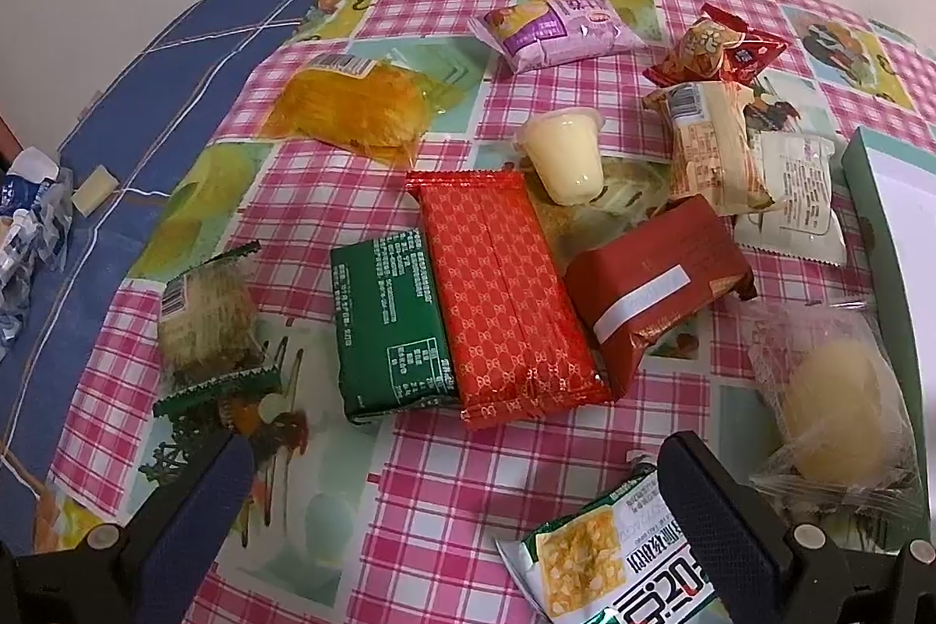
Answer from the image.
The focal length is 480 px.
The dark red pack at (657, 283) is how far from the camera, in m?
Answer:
0.171
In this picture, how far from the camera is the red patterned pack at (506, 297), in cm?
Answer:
18.7
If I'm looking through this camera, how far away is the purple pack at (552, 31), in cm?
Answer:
25.8
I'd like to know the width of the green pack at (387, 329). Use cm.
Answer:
4.2
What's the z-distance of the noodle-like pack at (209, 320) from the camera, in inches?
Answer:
7.7
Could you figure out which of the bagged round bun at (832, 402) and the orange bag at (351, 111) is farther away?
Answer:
orange bag
